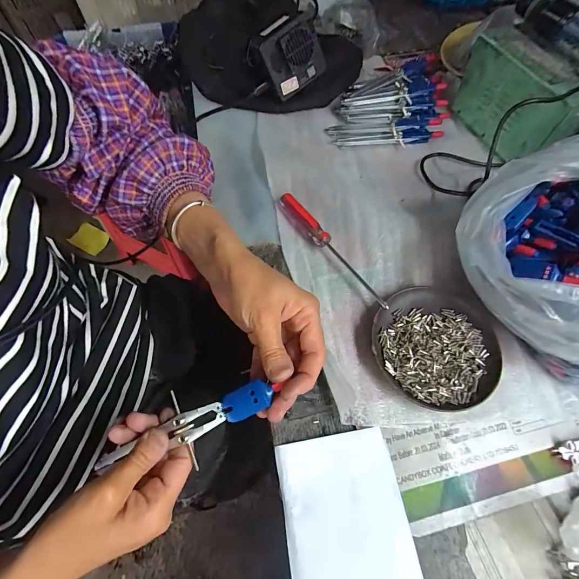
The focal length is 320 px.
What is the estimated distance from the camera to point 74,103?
0.257m

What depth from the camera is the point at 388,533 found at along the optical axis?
24.8cm

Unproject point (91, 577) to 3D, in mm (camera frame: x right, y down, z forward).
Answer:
(-436, 635, 706)

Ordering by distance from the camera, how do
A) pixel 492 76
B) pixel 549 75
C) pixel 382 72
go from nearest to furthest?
pixel 549 75 → pixel 492 76 → pixel 382 72

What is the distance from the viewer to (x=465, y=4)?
0.605m

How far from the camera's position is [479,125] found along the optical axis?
0.457 meters

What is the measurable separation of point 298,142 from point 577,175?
311mm

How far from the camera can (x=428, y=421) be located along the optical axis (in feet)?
0.937

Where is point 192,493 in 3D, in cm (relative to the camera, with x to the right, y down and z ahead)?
(-10.6, 22.3, 35.0)

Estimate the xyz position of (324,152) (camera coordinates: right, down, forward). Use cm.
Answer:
(4.8, -19.0, 44.3)

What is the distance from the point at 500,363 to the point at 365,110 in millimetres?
380

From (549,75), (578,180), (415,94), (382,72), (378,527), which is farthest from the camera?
(382,72)

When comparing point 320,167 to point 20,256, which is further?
point 320,167

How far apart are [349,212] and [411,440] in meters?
0.241

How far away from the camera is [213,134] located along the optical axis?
446 millimetres

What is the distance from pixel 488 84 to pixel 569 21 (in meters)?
0.090

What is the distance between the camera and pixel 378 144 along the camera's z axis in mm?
448

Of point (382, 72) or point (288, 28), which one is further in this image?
point (382, 72)

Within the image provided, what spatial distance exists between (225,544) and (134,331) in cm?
65.1

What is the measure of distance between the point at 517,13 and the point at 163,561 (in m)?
1.190

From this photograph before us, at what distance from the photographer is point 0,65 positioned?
0.674 ft

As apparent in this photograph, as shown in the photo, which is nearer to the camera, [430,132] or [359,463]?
[359,463]

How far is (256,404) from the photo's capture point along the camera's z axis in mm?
240
